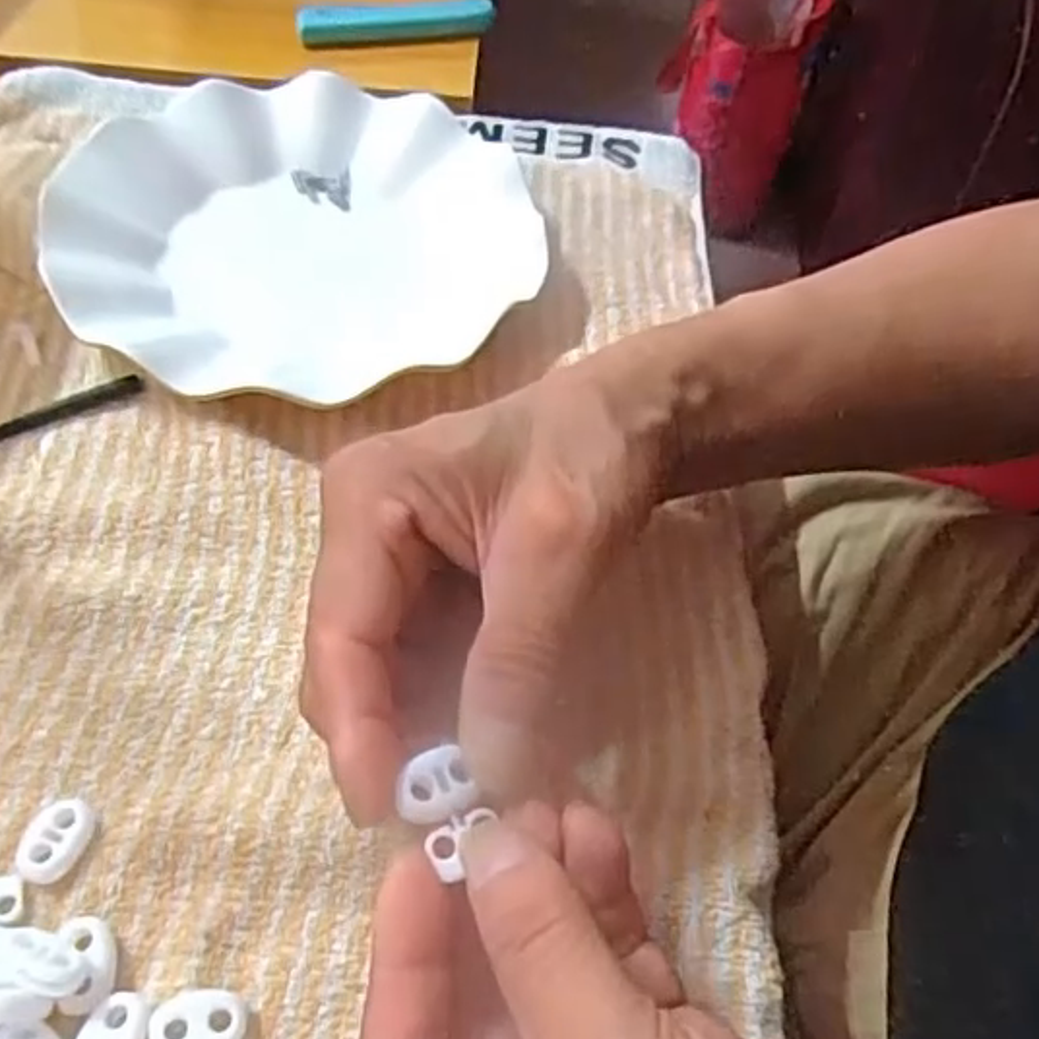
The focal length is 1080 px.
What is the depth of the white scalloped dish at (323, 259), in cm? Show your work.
Edge pixels: (34, 239), (547, 239)
Physical size ~ 20.1 cm
Size in the image = 547 - 34 = 513 px
Distance from the camera = focal length * physical size / size in the image = 1080 * 20.1 / 513 = 42.3 cm
